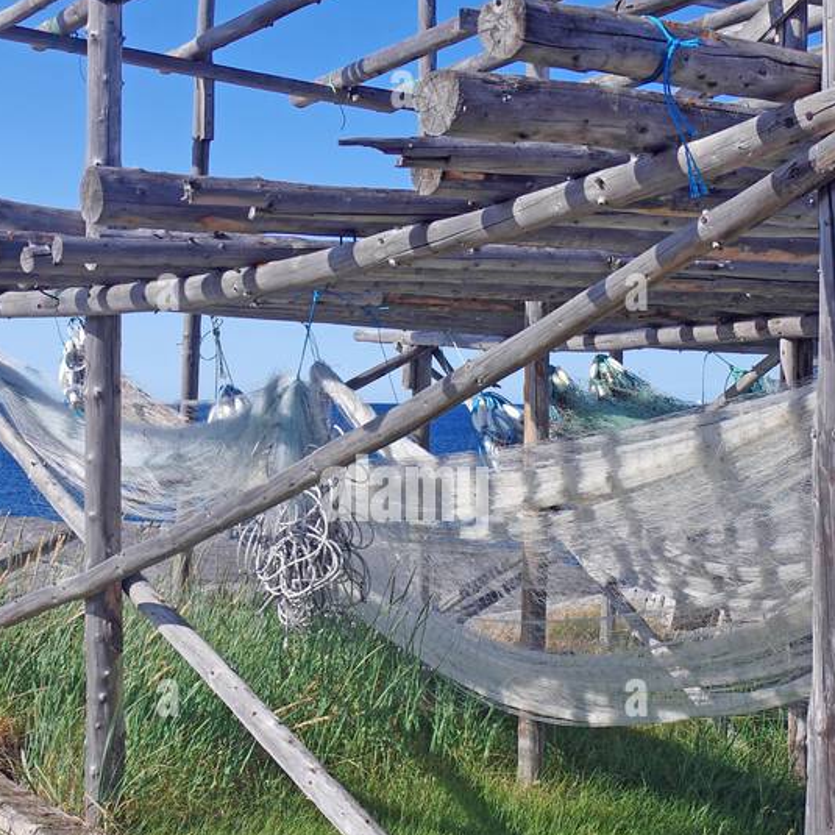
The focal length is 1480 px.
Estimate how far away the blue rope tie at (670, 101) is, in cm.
265.8
